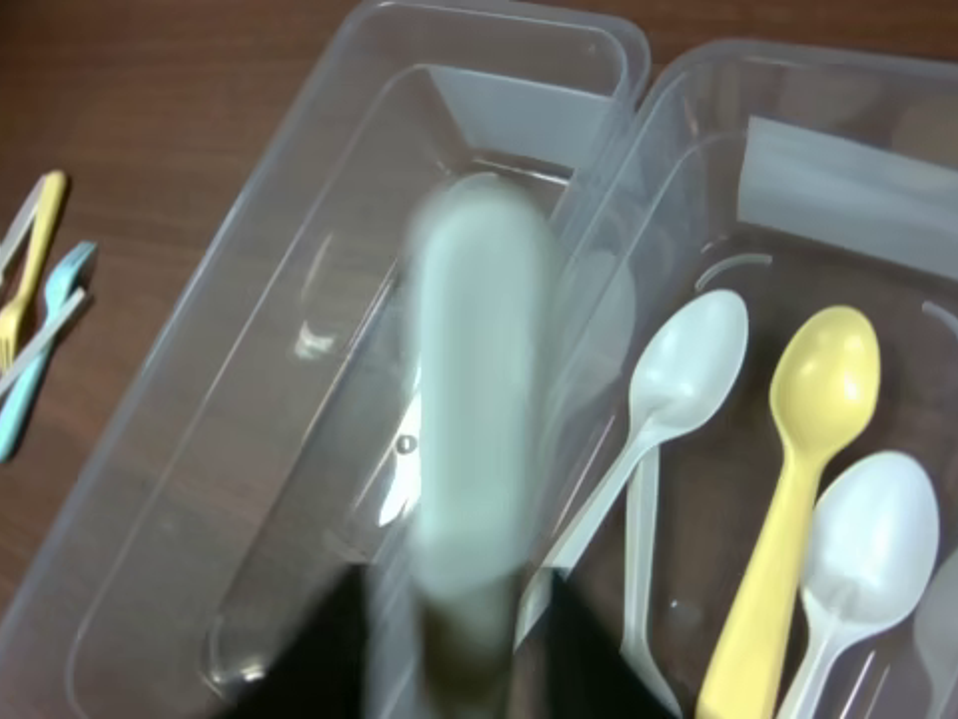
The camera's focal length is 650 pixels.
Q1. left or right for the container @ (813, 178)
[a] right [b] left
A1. a

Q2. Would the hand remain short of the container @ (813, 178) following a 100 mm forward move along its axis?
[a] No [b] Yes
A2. b

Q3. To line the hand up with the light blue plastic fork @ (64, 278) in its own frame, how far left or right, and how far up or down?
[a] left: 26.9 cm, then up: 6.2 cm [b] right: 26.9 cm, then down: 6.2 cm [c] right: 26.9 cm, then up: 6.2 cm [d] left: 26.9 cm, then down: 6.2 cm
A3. d

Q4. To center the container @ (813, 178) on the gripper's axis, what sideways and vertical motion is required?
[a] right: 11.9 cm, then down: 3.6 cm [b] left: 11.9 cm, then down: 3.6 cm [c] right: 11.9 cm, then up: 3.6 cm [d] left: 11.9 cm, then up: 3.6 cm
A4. c

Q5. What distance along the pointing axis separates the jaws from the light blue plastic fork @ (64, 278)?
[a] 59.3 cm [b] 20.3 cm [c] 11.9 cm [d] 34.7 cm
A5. d

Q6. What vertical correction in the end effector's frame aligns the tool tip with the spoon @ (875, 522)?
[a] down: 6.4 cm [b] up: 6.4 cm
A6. a

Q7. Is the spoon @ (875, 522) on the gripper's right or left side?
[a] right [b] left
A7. a

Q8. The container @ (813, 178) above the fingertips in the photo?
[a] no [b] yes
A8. b

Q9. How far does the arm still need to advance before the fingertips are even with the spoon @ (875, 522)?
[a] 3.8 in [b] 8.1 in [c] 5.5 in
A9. a

